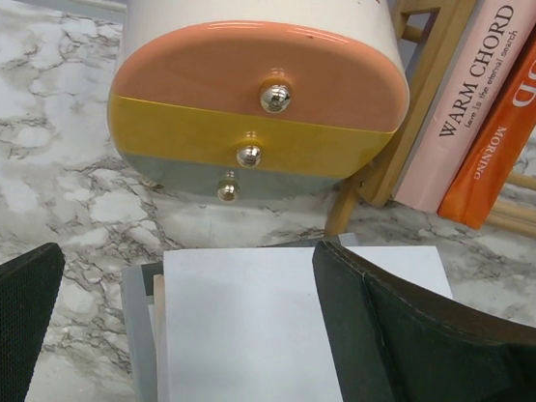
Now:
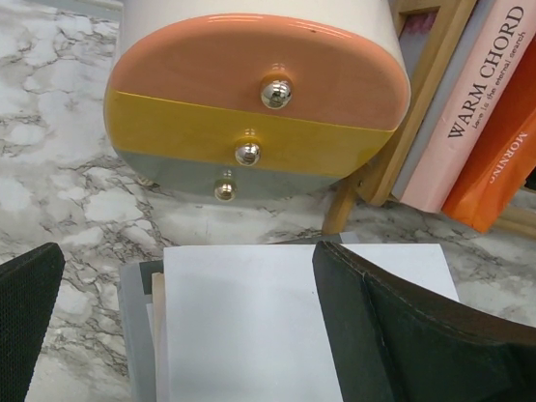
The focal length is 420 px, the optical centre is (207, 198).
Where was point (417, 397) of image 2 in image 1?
on the gripper
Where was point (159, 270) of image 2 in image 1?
[160, 272]
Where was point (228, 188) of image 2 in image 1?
[230, 189]
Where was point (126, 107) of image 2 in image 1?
[128, 111]
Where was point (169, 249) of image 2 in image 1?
[169, 253]
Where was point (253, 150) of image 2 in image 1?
[254, 152]
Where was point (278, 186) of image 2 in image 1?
[280, 187]
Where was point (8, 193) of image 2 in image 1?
[15, 195]
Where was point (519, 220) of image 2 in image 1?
[521, 219]
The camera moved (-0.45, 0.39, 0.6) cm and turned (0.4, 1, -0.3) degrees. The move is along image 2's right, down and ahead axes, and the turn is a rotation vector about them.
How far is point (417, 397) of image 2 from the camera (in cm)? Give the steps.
Same point in image 1: it moves with the camera, so can't triangulate
Depth by eye ≈ 7.9 cm
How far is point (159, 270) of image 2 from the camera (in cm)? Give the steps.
Same point in image 1: (160, 272)
Lens distortion: small
Corrected for the turn = (160, 272) rotated by (-0.4, -1, 0.3) degrees = (152, 275)
Shift in x = 152 − 159 = -7 px, too small to triangulate
Depth by eye ≈ 23.1 cm
